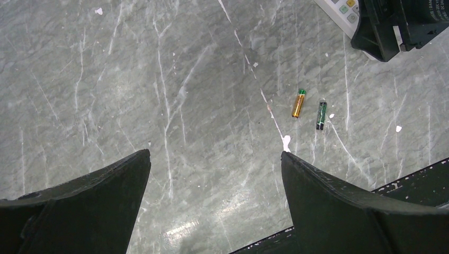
(1) How far are the pincers' tips from the gold battery at <301, 92>? In inches, please.
Solution: 9.6 inches
(2) Give me the side offset to the dark green battery at <323, 105>, measured from the fingertips. In inches, please.
Solution: right 6.1 inches
(3) Project the fingertip-to-dark green battery at <323, 105> vector onto the approach axis: how long is it? In inches, please.
Solution: 6.6 inches
